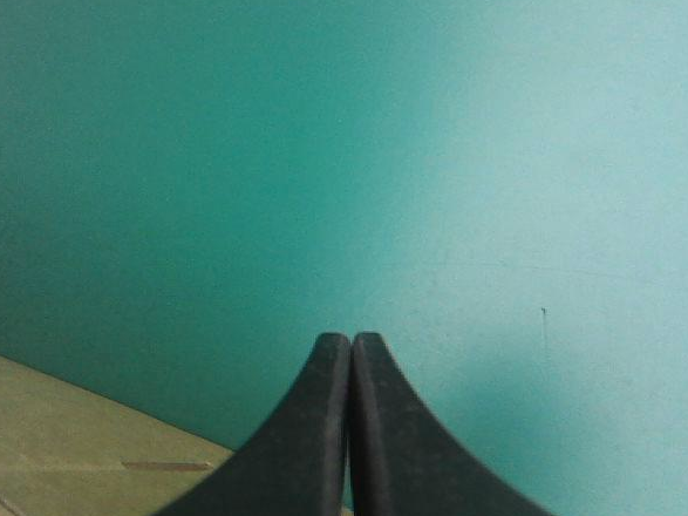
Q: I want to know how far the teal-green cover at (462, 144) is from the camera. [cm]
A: 29.4 centimeters.
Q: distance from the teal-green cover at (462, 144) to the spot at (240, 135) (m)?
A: 0.127 meters.
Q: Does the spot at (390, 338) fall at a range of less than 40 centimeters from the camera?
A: Yep.
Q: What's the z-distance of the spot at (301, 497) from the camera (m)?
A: 0.067 meters.
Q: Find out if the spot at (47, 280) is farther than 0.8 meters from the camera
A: Nope.
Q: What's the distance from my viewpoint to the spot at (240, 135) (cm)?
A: 33.2 centimeters.
